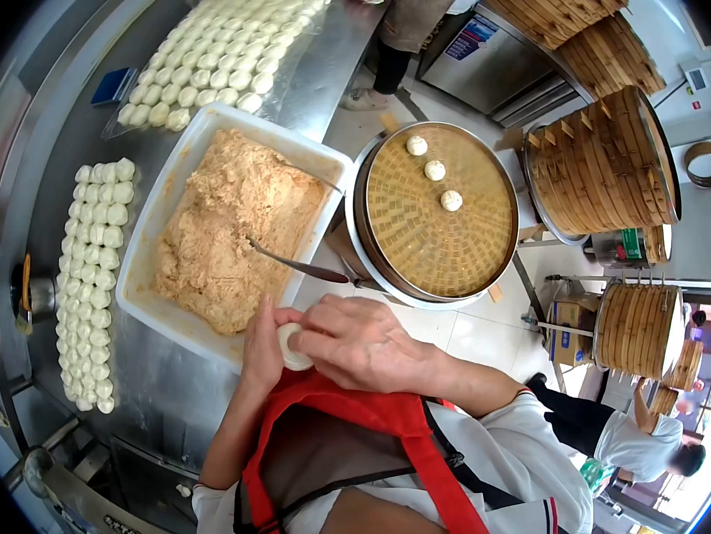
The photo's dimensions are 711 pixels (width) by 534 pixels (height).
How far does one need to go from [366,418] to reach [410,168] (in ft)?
2.042

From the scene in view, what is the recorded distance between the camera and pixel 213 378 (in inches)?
17.29

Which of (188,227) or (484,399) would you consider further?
(188,227)

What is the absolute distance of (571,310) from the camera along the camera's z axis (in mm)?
1231

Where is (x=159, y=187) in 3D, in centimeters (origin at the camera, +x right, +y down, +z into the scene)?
(-30.0, -12.2, 32.4)

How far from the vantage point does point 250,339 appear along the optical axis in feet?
0.840

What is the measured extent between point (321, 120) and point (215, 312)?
0.407m

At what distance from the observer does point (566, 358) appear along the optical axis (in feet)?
4.160

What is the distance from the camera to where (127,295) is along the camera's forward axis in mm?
321

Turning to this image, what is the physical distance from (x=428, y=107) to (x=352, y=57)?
1083 millimetres

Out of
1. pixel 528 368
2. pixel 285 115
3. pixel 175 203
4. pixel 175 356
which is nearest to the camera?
pixel 175 203

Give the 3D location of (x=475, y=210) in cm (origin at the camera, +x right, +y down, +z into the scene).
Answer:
(34.9, -16.7, 73.3)

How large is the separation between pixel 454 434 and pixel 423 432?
0.123ft

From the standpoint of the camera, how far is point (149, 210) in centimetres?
31.9

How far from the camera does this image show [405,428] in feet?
0.730

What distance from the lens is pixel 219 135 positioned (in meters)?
0.361

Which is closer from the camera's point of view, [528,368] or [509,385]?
[509,385]

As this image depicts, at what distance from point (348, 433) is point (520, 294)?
5.707 feet

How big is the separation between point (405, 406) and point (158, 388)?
494mm

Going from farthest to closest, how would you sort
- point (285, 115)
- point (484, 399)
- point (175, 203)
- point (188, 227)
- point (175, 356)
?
point (285, 115)
point (175, 356)
point (175, 203)
point (188, 227)
point (484, 399)

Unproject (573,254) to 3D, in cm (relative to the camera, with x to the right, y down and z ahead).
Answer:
(181.2, -11.3, 172.8)

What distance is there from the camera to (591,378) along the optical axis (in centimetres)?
178.2

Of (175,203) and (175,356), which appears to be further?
(175,356)
